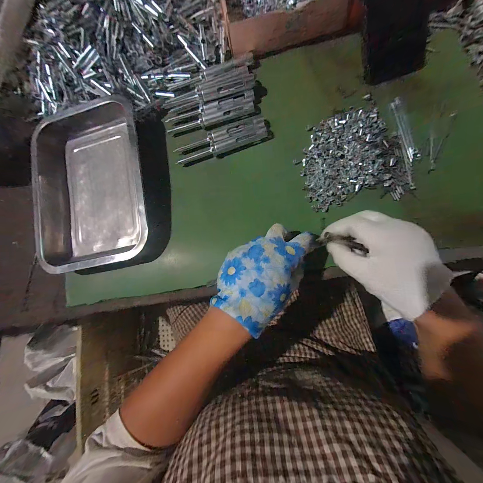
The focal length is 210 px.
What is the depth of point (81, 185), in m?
0.308
